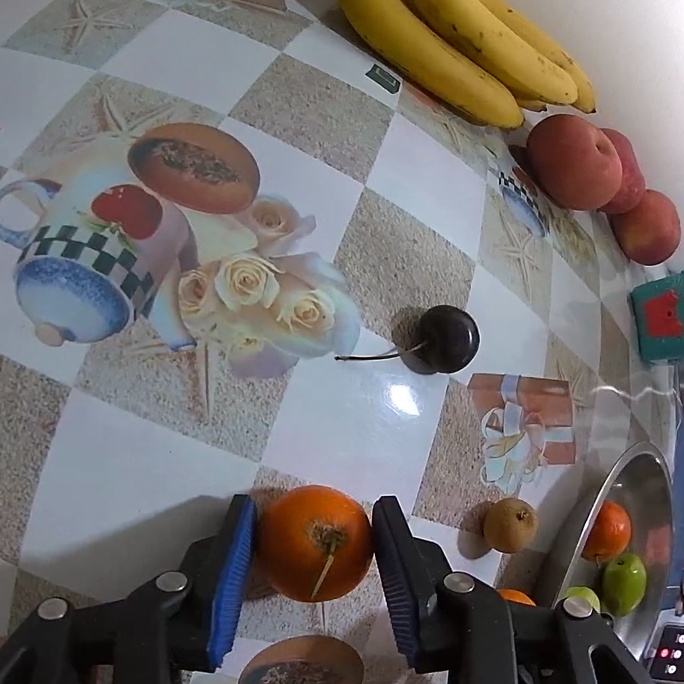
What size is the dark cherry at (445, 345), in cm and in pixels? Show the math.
True span ~ 2.7 cm
Edge pixels: (440, 372), (454, 306)
Apparent span = sqrt((454 - 440)**2 + (372 - 306)**2) = 67 px
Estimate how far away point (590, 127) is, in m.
0.180
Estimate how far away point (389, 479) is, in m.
0.152
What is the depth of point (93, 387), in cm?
11.3
